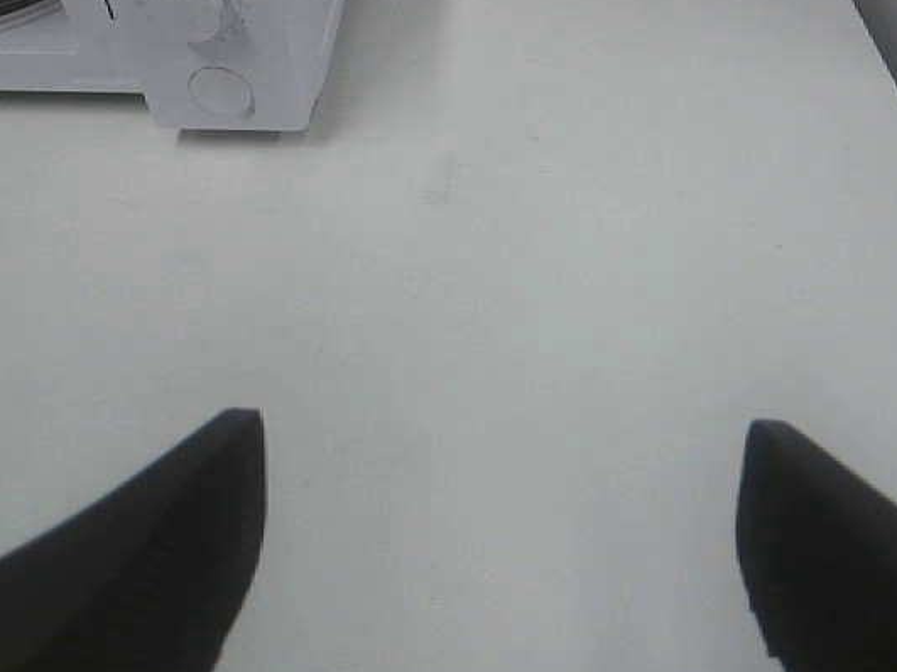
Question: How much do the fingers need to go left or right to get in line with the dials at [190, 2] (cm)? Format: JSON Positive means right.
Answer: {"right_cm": -15.8}

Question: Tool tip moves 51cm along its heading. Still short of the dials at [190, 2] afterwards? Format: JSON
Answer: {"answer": false}

